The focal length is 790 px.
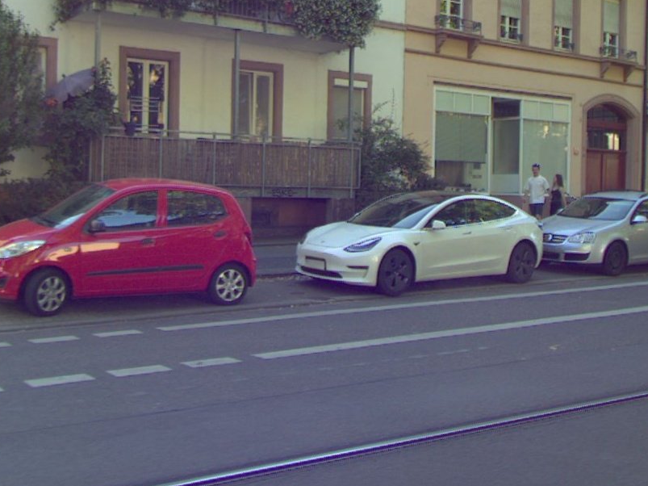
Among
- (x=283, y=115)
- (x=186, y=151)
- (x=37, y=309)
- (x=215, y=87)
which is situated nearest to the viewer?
(x=37, y=309)

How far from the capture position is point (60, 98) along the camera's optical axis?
14008 mm

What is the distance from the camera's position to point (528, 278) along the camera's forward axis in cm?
1372

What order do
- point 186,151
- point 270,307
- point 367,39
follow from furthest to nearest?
point 367,39 → point 186,151 → point 270,307

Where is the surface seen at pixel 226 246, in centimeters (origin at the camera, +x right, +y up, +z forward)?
(-128, -4, 1025)

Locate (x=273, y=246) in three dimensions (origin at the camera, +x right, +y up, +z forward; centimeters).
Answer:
(-98, -6, 1522)

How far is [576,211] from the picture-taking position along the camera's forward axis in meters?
15.6

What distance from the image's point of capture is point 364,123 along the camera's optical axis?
18094 mm

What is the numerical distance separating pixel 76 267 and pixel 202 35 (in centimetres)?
882

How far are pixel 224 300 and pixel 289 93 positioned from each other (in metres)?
9.02

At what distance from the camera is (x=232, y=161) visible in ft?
51.8

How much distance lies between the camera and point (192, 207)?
10164 mm

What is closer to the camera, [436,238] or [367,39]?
[436,238]

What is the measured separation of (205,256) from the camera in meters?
10.1

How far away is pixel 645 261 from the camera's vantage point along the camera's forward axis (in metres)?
16.5

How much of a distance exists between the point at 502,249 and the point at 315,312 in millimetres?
4983

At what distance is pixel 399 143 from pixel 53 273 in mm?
10683

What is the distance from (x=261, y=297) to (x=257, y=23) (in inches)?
293

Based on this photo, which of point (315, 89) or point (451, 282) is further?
point (315, 89)

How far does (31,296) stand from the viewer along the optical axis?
29.1ft

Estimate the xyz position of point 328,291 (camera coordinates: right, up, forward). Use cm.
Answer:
(3, -64, 1123)

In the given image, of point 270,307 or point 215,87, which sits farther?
point 215,87

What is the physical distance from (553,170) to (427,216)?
948cm
